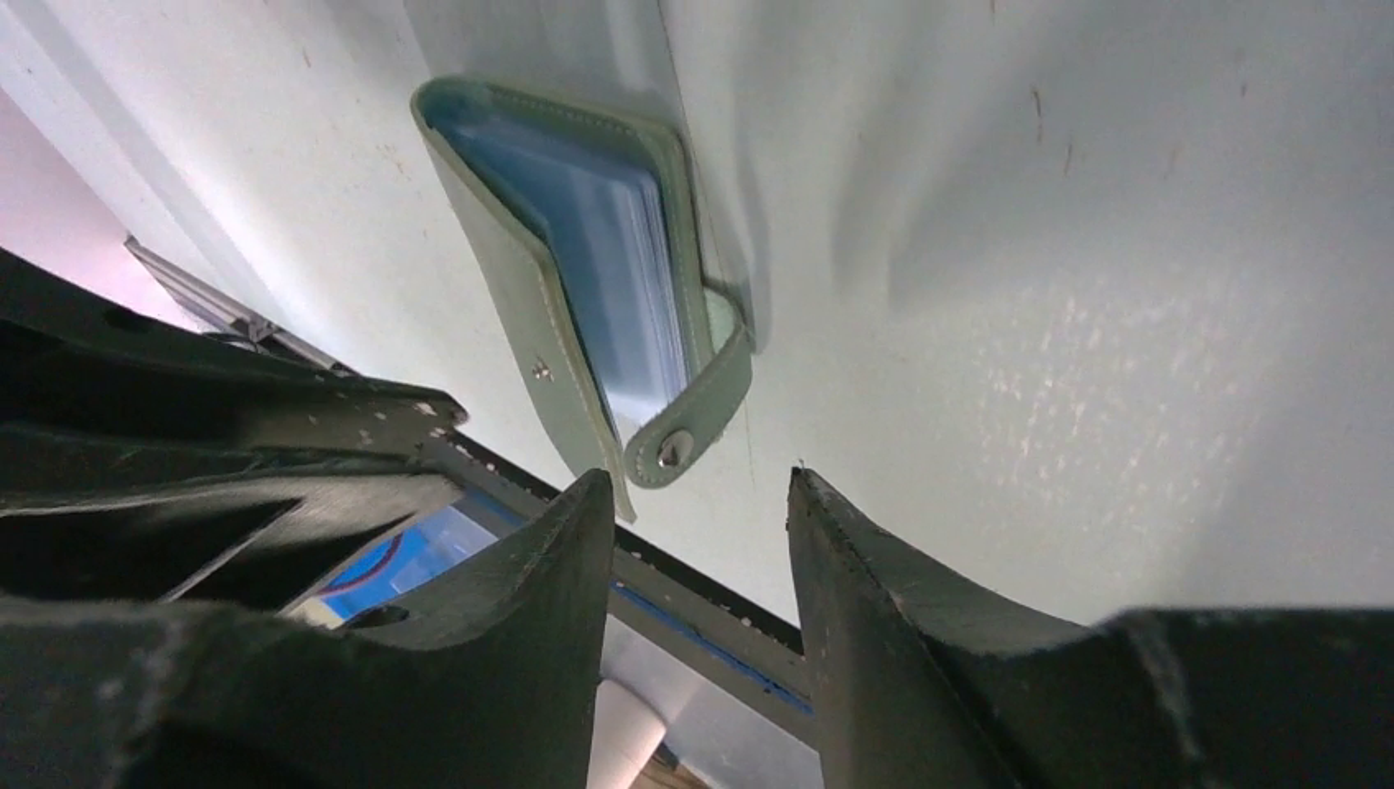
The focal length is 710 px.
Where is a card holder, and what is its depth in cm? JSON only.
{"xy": [564, 171], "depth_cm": 15.4}
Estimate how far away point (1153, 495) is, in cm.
13.4
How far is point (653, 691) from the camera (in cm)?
57.7
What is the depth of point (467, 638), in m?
0.061
